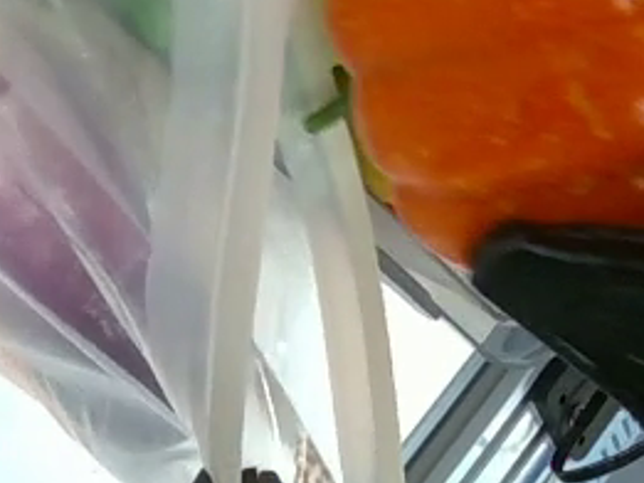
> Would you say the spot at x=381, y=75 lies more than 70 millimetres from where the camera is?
yes
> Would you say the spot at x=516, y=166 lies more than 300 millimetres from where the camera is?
no
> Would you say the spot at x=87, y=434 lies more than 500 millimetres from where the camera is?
no
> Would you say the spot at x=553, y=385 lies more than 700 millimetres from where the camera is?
no
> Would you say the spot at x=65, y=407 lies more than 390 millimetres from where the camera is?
no
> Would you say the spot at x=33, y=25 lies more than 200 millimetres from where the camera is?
yes
